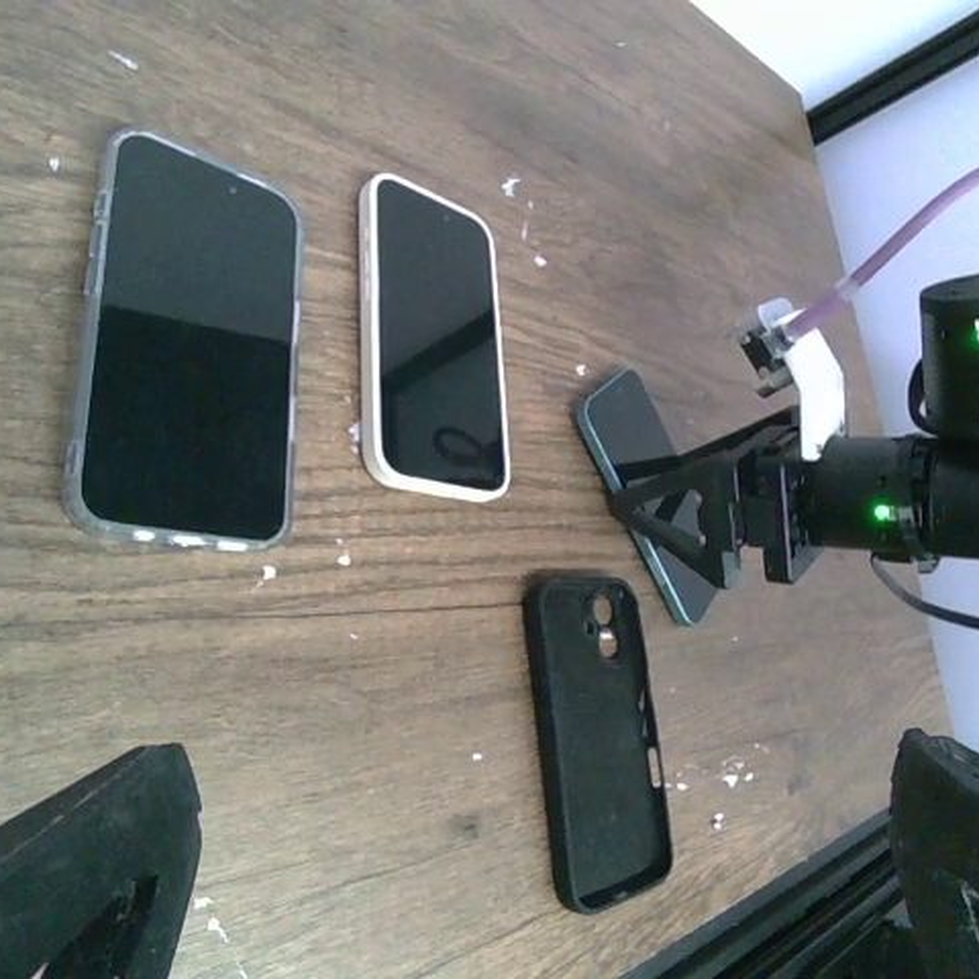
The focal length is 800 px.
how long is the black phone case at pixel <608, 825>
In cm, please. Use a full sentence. Physically, the black phone case at pixel <608, 825> is about 15.4 cm in length.
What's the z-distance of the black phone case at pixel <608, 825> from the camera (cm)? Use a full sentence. Measured from the camera, the black phone case at pixel <608, 825> is 37.9 cm away.
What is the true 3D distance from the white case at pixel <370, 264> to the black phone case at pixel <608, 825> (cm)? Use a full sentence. The distance of the white case at pixel <370, 264> from the black phone case at pixel <608, 825> is about 28.2 cm.
